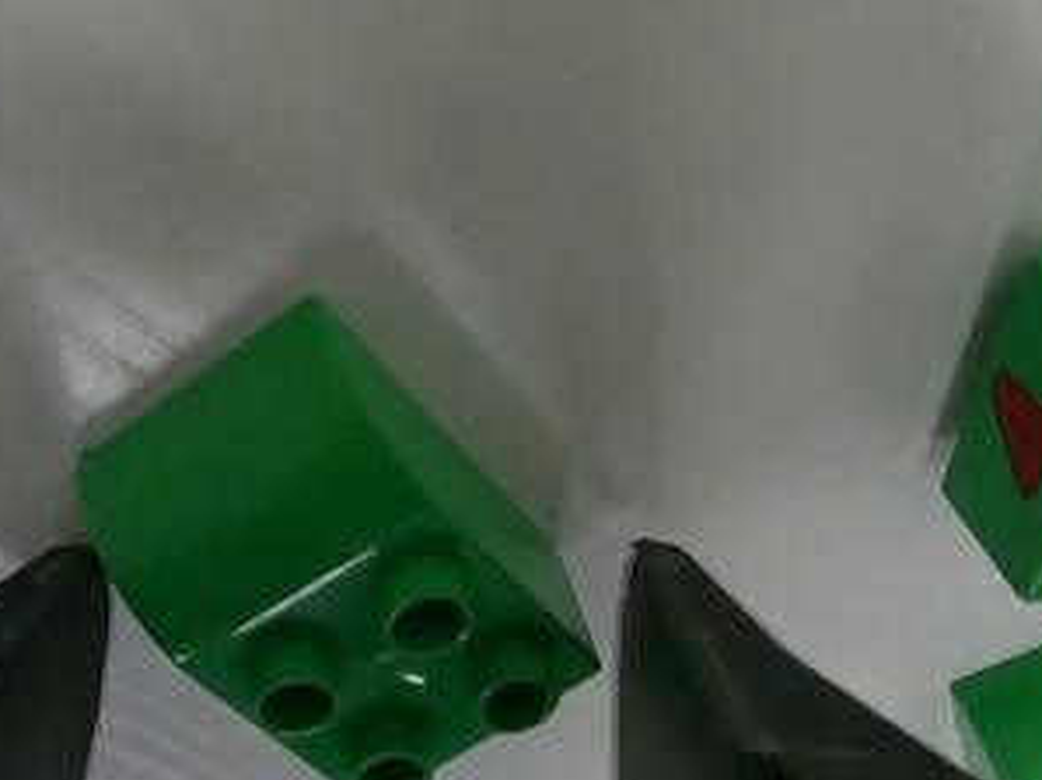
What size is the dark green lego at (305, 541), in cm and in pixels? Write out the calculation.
Real span ≈ 4.7 cm
Edges: (169, 397), (491, 737)
Span in pixels = √((491 - 169)² + (737 - 397)²) = 468 px
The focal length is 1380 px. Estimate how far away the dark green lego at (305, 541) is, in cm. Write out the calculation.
Depth = focal length × real span / span in pixels = 1380 × 4.7 / 468 = 13.9 cm
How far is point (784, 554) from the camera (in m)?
0.164
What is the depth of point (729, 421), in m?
0.150
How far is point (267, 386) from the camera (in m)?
0.130
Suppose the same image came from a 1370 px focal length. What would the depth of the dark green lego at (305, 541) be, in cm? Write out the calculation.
Depth = focal length × real span / span in pixels = 1370 × 4.7 / 468 = 13.8 cm
